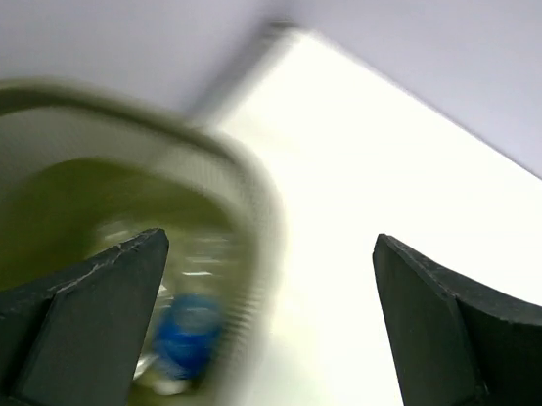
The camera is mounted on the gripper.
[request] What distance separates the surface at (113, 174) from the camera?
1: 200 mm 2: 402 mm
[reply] 2
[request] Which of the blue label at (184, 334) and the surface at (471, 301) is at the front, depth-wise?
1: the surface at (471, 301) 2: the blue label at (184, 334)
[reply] 1
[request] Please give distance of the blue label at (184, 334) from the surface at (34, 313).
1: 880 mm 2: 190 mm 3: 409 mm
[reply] 3
